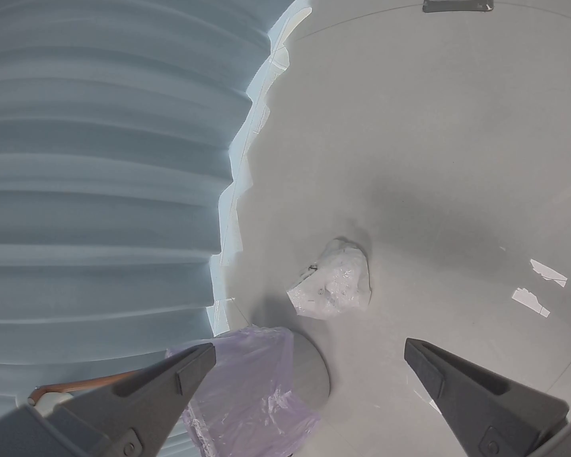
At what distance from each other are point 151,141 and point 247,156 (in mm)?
254

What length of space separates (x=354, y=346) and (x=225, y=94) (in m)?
0.618

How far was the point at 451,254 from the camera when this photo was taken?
0.177 m

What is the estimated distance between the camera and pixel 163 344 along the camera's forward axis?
0.611m

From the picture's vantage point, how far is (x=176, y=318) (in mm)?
677

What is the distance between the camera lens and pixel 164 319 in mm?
651

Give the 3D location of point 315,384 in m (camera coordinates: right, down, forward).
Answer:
(0.045, 0.260, 0.286)

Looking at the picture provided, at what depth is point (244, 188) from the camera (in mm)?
553

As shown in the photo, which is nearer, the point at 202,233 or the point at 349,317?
the point at 349,317

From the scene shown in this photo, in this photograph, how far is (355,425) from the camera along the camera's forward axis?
24.5 centimetres

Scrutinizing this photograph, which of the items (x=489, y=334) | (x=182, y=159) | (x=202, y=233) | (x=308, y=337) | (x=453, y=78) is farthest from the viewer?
(x=202, y=233)

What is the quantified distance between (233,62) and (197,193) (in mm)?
375

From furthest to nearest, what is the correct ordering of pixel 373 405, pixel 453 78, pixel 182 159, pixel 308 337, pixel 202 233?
1. pixel 202 233
2. pixel 182 159
3. pixel 308 337
4. pixel 373 405
5. pixel 453 78

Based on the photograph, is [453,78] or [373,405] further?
[373,405]

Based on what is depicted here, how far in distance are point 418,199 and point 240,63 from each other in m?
0.546

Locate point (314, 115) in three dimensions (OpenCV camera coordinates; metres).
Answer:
(0.050, -0.212, 0.359)

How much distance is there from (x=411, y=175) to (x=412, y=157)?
2.4cm

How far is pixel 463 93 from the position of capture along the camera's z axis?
0.160 meters

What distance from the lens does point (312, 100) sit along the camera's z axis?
1.195 feet

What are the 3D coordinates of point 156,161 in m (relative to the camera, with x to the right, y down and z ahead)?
(-0.317, -0.165, 0.458)

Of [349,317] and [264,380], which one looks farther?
[349,317]

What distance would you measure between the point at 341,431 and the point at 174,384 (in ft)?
1.340

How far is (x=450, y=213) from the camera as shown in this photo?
180mm
